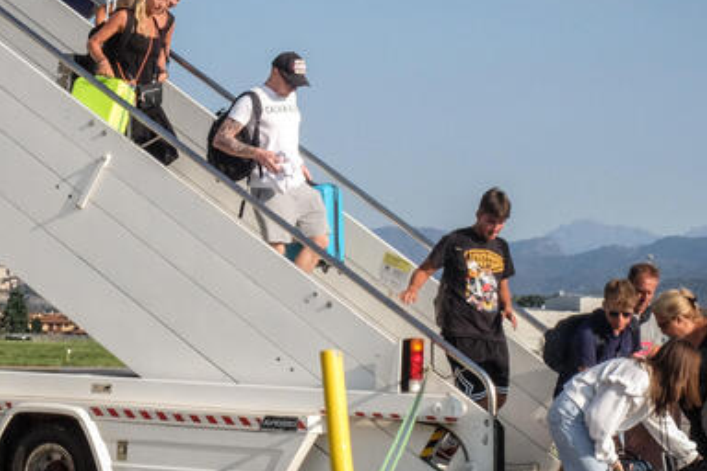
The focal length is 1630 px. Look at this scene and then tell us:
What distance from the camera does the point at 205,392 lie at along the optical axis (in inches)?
375

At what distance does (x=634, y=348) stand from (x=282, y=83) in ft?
9.45

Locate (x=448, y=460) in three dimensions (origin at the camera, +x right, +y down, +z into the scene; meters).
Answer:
(0.53, 1.25, 9.06)

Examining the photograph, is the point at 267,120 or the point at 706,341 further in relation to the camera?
the point at 267,120

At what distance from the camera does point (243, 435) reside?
934 cm

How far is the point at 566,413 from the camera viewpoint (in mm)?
8416

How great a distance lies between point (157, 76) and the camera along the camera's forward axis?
37.5 feet

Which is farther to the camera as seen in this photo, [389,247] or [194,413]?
[389,247]

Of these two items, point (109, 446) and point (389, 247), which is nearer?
point (109, 446)

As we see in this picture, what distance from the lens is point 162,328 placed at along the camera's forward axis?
31.8ft

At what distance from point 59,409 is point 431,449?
2.25 metres

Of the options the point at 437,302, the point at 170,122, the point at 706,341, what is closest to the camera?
the point at 706,341

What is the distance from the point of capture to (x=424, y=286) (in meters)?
11.7

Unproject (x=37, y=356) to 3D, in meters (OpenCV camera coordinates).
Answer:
(-13.74, 5.25, 70.75)

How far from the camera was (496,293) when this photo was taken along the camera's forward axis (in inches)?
403

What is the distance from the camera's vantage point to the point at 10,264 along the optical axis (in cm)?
1016

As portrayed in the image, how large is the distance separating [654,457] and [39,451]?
12.1ft

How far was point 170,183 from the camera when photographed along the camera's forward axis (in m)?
9.60

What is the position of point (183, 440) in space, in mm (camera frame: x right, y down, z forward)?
(-987, 1189, 9433)

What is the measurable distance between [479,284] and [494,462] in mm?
1511

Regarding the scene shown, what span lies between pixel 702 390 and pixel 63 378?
3784mm

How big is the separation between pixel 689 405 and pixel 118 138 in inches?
146

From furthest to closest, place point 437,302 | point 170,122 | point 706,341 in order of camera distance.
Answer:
1. point 170,122
2. point 437,302
3. point 706,341
